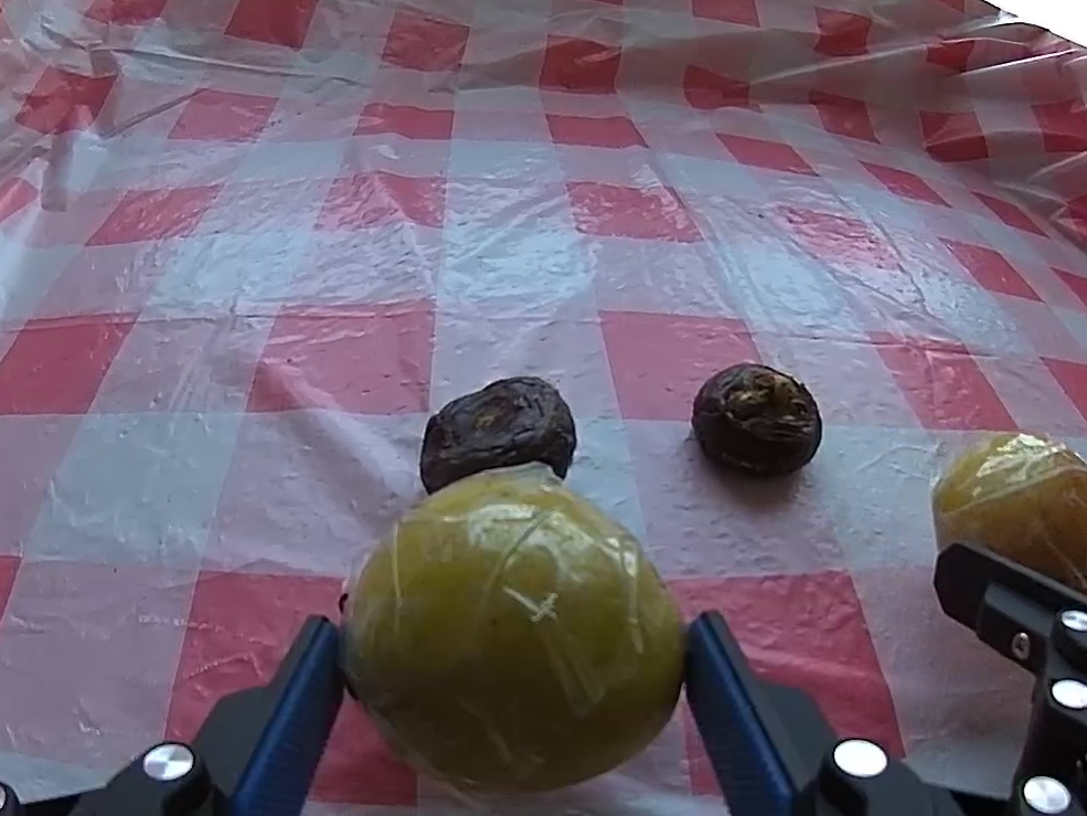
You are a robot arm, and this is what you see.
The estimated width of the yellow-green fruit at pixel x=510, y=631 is 5.3cm.
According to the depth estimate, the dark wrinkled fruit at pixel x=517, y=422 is 16.0cm from the camera.
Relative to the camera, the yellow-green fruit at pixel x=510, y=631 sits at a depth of 9.8cm.
